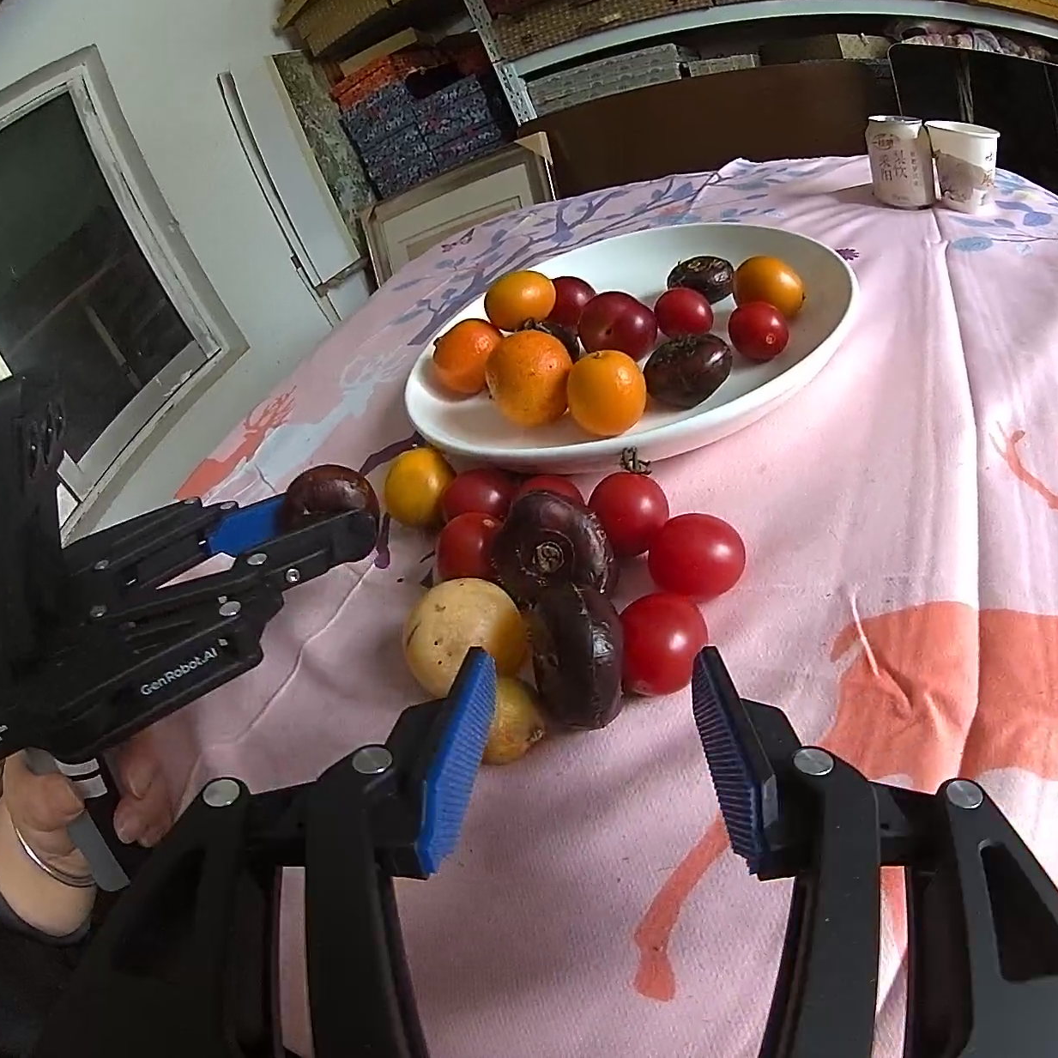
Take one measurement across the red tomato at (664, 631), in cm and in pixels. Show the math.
Actual size ≈ 3.0 cm
Endpoints: (663, 592), (666, 694)
Size in pixels = √((666 - 663)² + (694 - 592)²) = 102 px
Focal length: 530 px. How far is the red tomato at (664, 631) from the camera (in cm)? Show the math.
Depth = focal length · actual size / size in pixels = 530 · 3.0 / 102 = 15.6 cm
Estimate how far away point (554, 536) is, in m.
0.172
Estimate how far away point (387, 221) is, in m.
1.314
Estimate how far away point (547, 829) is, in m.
0.133
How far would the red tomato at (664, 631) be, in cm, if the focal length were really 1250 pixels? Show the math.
Depth = focal length · actual size / size in pixels = 1250 · 3.0 / 102 = 36.8 cm
